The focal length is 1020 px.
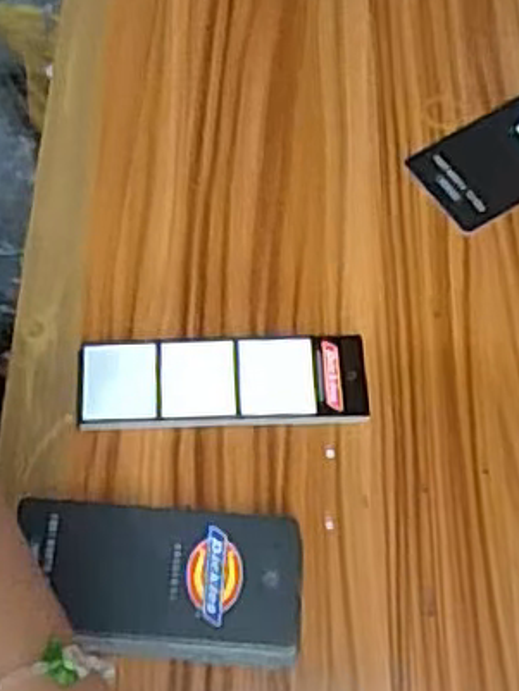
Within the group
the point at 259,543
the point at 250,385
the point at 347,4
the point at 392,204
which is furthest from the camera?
the point at 347,4

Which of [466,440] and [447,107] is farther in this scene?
[447,107]

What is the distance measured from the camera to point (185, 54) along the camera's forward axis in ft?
1.725

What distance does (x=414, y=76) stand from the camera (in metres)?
0.518

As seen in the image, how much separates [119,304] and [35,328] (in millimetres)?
40

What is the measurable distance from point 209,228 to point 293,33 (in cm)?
12.4

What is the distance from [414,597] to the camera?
407 millimetres

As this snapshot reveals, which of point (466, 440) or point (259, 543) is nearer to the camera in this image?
point (259, 543)

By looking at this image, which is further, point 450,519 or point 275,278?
point 275,278

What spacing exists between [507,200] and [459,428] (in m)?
0.119

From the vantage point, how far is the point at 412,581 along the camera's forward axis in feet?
1.344

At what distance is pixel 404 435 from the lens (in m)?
0.433

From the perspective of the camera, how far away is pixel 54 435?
16.91 inches

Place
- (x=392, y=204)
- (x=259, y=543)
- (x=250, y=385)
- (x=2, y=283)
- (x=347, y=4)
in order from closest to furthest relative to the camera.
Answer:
(x=259, y=543), (x=250, y=385), (x=392, y=204), (x=347, y=4), (x=2, y=283)

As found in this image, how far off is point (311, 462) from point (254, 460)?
2.4 centimetres

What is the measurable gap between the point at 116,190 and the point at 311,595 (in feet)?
0.697

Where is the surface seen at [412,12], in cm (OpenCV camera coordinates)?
(7.8, -17.1, 53.7)

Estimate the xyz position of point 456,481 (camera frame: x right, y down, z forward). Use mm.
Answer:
(80, 56, 427)

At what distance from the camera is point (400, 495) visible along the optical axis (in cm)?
42.4

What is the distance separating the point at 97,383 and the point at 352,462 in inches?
4.40

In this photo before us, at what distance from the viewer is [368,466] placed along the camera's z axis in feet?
1.402

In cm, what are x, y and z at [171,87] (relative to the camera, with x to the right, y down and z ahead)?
(-4.5, -13.1, 51.8)

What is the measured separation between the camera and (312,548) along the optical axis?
41.4 centimetres
